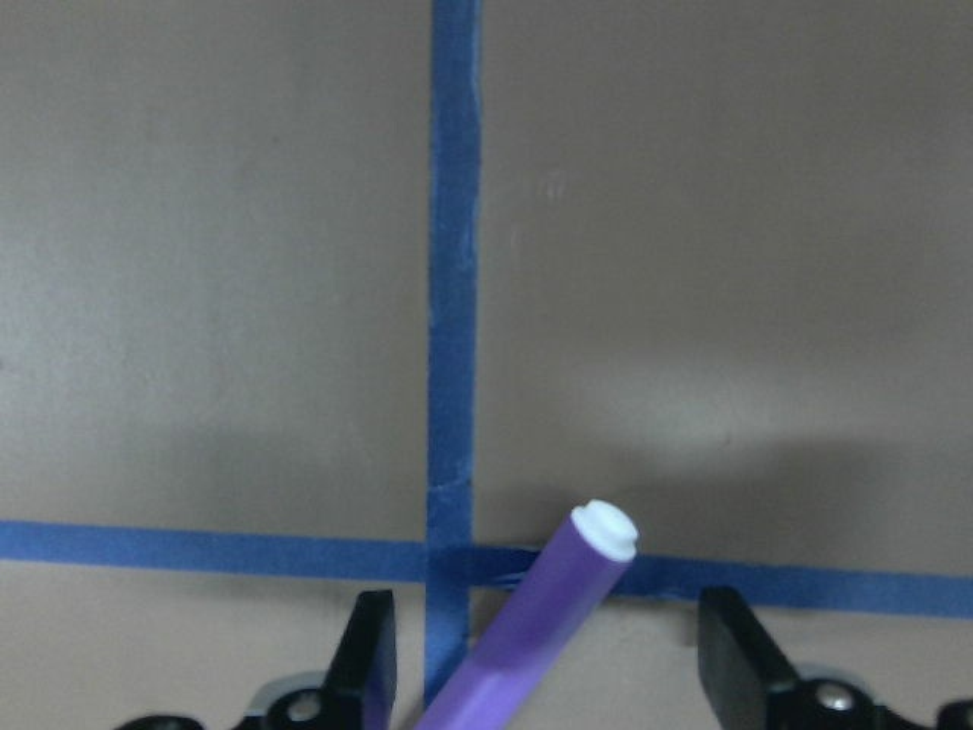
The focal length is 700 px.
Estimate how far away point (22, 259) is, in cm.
14.8
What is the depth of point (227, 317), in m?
0.15
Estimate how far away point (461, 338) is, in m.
0.14
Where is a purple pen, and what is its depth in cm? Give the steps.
Pixel: (589, 551)
Opposite edges: (503, 608), (559, 650)
Size in the image = √((559 - 503)² + (650 - 608)²) = 70 px
Actual size ≈ 1.4 cm
Depth = focal length · actual size / size in the image = 700 · 1.4 / 70 = 14.0 cm
